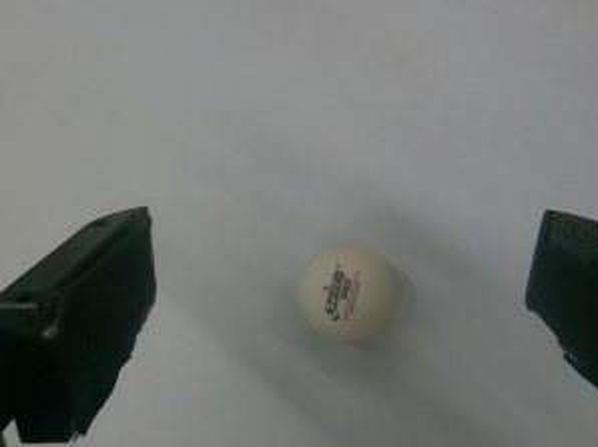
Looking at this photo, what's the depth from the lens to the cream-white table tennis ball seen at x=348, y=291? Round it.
Approx. 6 inches.
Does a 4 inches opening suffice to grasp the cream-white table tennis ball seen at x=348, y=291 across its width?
Yes.
